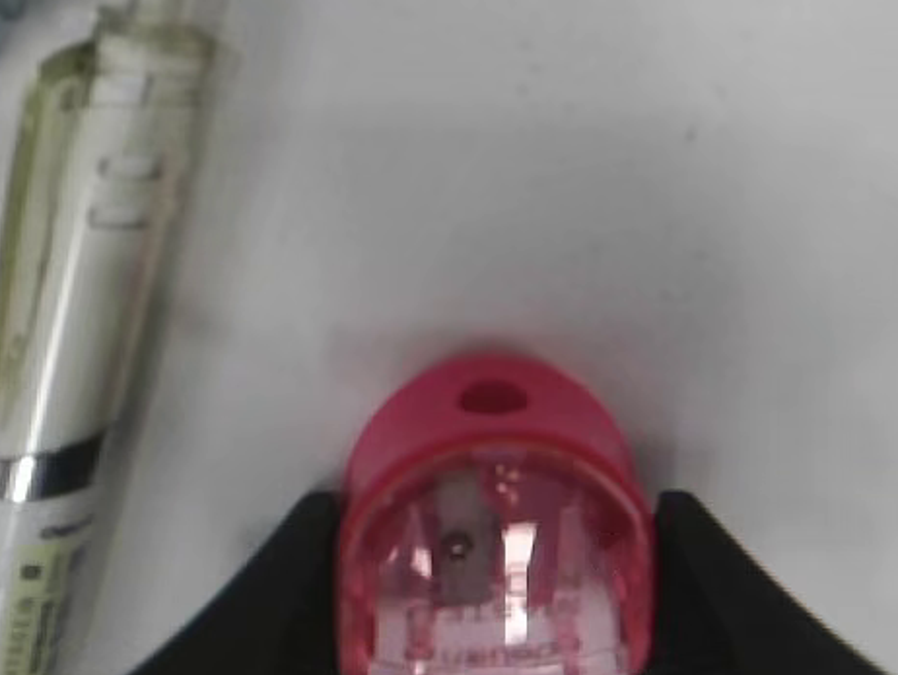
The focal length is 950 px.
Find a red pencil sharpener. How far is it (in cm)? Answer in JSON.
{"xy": [498, 553], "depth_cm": 10.3}
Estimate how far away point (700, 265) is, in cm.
11.2
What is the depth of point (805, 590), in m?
0.132
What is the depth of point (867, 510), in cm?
12.8
